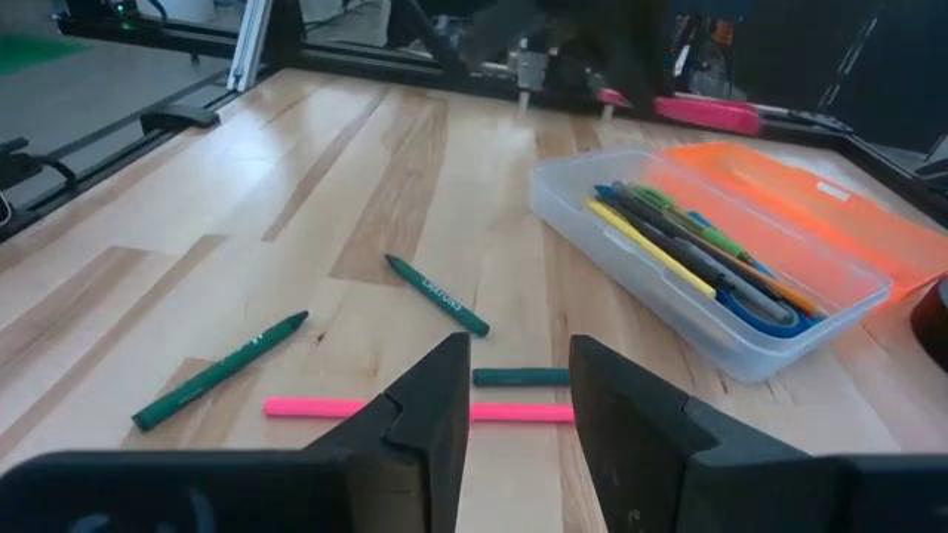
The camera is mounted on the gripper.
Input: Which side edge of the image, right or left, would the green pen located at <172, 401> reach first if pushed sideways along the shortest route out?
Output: left
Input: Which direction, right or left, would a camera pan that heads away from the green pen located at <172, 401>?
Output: right
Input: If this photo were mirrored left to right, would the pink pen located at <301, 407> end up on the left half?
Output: no
